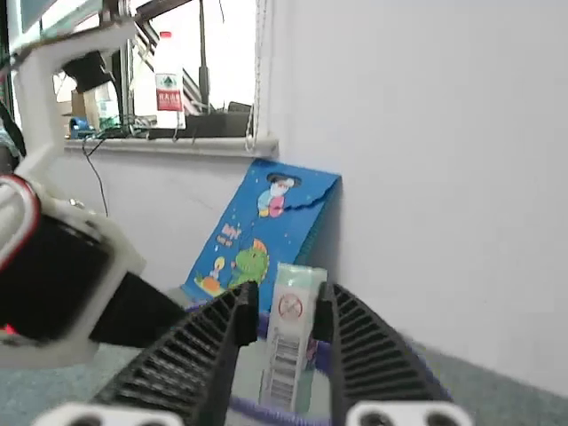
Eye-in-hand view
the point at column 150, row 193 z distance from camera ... 0.956 meters.
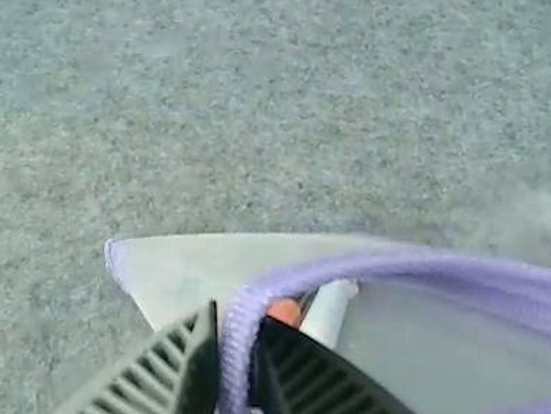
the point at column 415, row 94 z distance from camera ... 0.395 meters.
